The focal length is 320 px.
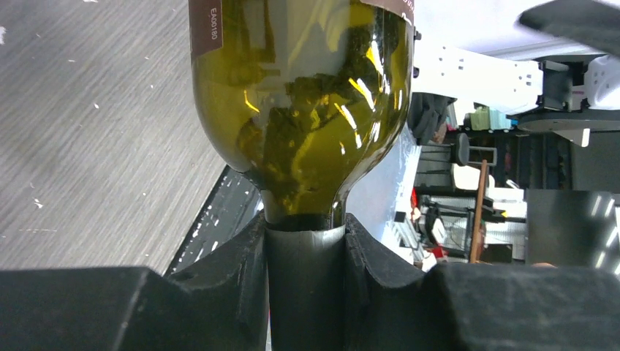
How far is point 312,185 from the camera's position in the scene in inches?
3.81

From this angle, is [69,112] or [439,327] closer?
[439,327]

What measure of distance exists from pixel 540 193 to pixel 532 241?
0.46 meters

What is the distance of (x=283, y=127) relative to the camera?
0.09 metres

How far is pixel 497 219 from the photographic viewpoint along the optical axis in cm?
271.7

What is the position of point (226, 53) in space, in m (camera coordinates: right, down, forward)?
(-0.022, -0.033, 0.083)

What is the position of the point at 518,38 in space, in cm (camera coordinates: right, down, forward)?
(41.9, -27.9, 62.7)

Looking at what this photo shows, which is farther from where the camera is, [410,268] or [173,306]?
[410,268]

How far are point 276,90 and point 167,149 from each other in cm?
23.7

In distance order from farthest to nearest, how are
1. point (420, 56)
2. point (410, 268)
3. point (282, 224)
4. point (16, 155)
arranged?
point (420, 56)
point (16, 155)
point (282, 224)
point (410, 268)

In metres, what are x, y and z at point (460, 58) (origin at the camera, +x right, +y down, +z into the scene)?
(0.187, -0.148, 0.388)

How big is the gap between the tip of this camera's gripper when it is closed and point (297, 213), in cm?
4.6

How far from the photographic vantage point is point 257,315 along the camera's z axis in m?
0.11

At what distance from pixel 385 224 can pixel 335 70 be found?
2.296ft

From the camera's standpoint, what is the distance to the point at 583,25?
0.476 feet

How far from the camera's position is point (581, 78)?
417 millimetres

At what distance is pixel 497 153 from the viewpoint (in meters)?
3.12

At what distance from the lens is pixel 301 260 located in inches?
3.97

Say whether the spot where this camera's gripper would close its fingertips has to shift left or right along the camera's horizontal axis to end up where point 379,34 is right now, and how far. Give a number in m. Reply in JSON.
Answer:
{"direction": "right", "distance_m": 0.021}

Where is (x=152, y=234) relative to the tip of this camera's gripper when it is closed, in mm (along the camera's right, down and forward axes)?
(-136, 32, 127)

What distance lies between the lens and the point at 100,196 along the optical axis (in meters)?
0.24

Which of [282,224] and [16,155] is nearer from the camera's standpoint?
[282,224]

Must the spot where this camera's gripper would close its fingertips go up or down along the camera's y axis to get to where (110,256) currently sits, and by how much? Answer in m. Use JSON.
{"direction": "down", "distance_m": 0.044}

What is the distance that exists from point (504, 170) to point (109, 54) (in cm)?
352.2

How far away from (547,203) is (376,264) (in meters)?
3.48

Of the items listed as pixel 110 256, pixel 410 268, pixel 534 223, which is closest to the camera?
pixel 410 268

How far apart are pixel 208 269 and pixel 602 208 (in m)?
3.65
